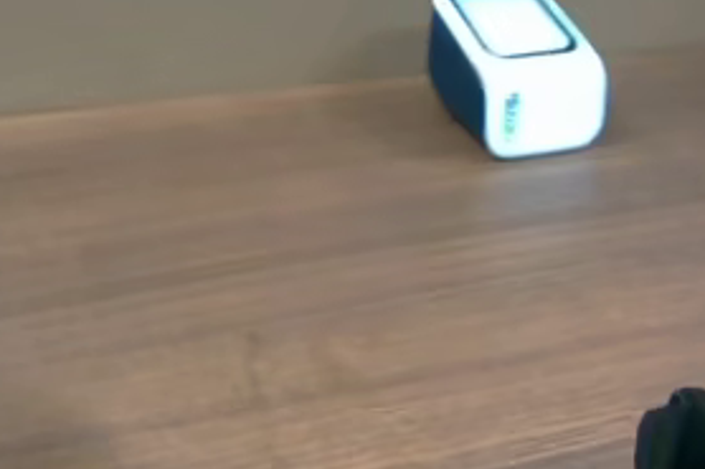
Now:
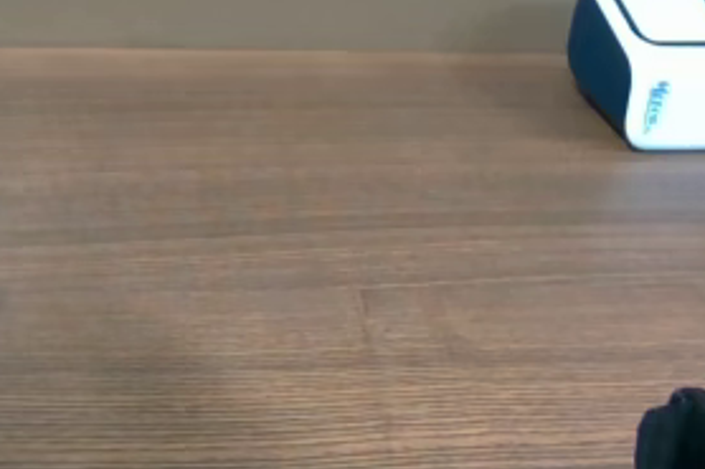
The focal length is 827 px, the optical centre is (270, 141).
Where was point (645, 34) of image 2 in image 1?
[494, 49]
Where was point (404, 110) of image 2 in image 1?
[279, 147]
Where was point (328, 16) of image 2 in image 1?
[197, 63]
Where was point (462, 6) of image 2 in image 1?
[326, 38]
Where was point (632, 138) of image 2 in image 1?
[494, 148]
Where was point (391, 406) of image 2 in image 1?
[282, 447]
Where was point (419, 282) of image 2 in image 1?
[303, 318]
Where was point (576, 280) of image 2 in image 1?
[451, 294]
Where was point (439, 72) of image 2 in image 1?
[311, 105]
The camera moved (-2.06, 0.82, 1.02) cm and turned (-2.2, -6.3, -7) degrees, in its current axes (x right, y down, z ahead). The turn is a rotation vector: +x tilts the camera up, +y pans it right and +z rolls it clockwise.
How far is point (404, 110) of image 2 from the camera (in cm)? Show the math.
Same point in image 1: (279, 147)
Lens distortion: small
Corrected for the turn = (279, 147) rotated by (2.2, 6.3, 7) degrees = (371, 122)
Shift in x = 371 - 404 = -33 px
Pixels from centre = 371 - 270 = 101 px
Depth = (focal length * move right - pixels from centre * move ahead) / shift = (827 * (-2.06) - 101 * 1.02) / (-33) = (-1703.62 - 103.02) / (-33) = -1806.64 / (-33) = 54.7 cm
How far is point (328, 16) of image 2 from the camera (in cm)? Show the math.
Same point in image 1: (197, 63)
Lens distortion: small
Corrected for the turn = (197, 63) rotated by (2.2, 6.3, 7) degrees = (300, 28)
Shift in x = 300 - 328 = -28 px
Pixels from centre = 300 - 270 = 30 px
Depth = (focal length * move right - pixels from centre * move ahead) / shift = (827 * (-2.06) - 30 * 1.02) / (-28) = (-1703.62 - 30.6) / (-28) = -1734.22 / (-28) = 61.9 cm
